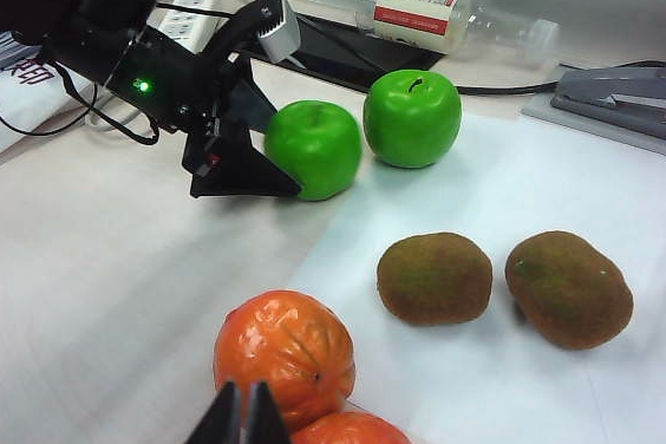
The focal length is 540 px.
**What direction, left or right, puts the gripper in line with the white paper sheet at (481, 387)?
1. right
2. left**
1

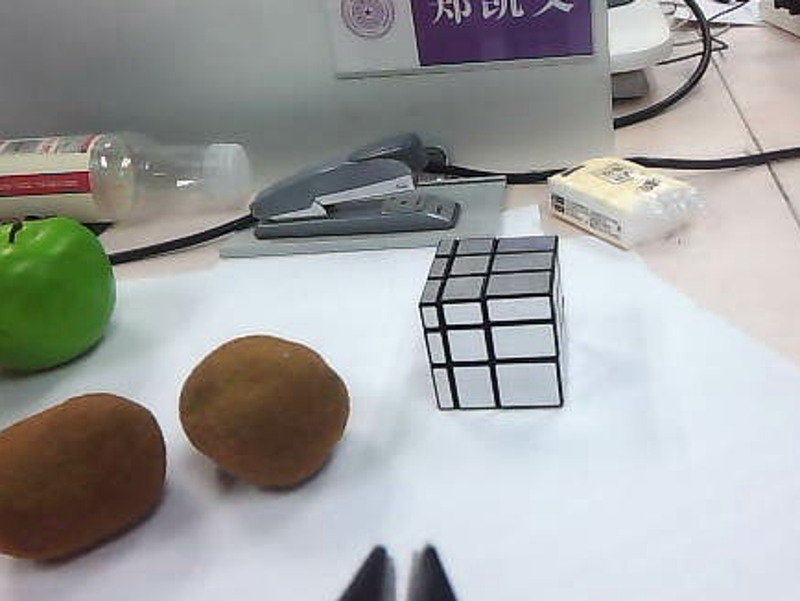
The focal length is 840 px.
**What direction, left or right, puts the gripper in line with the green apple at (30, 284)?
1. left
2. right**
1

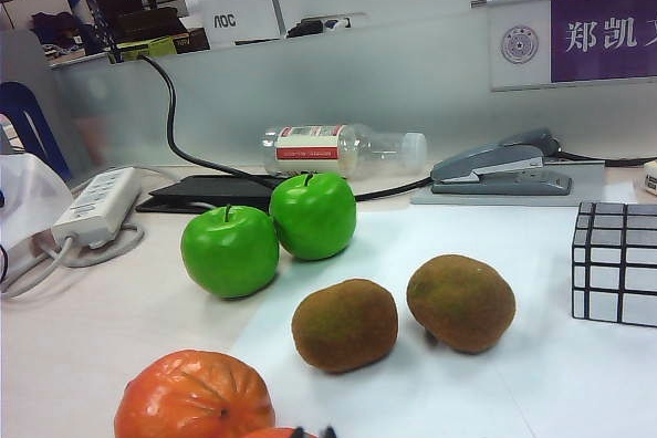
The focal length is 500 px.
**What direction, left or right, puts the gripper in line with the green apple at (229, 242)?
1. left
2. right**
1

